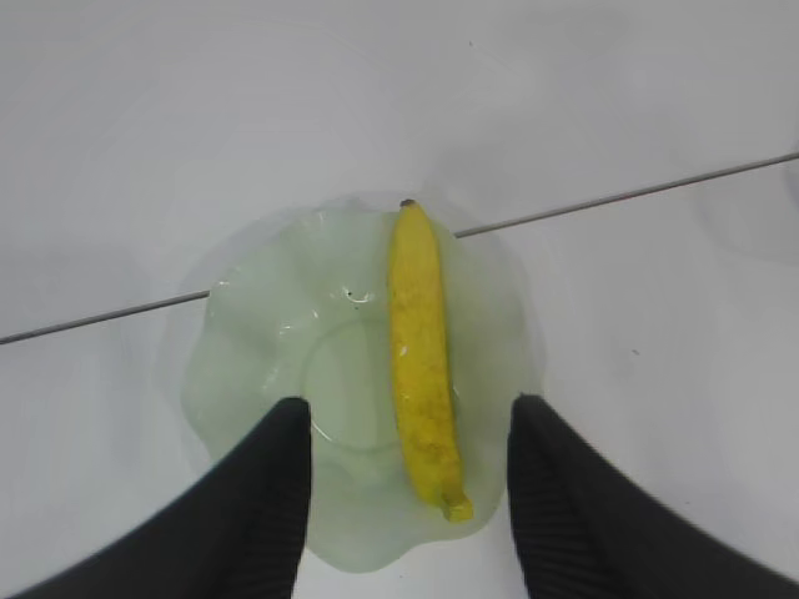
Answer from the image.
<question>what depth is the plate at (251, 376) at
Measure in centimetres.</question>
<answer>40.4 cm.</answer>
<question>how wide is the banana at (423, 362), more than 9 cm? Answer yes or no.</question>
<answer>No.</answer>
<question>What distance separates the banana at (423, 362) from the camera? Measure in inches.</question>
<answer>15.4 in.</answer>
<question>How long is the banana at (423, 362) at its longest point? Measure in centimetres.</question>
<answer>19.2 cm.</answer>
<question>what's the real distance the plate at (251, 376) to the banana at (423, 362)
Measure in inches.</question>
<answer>4.5 in.</answer>
